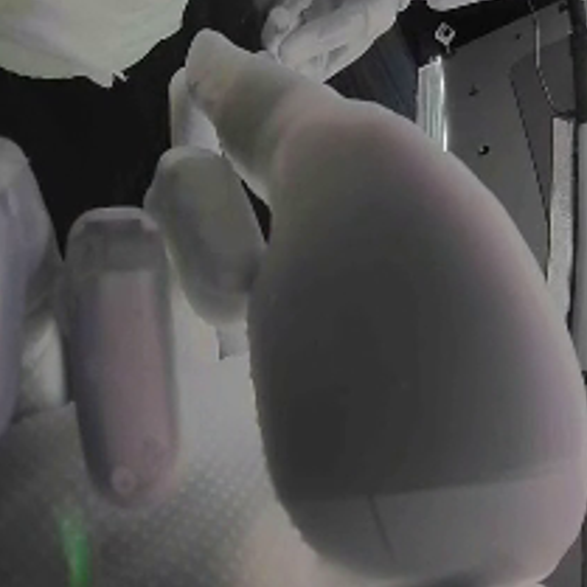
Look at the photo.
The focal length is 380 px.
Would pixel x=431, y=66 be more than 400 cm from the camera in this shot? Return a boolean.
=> False
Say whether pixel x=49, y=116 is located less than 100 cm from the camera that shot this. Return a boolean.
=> True
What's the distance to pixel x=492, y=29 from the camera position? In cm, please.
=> 236.2 cm.
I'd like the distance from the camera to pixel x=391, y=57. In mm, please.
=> 2203 mm.
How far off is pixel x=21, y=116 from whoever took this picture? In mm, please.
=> 502 mm.
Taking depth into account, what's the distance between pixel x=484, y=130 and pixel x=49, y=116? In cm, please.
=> 235.2 cm.
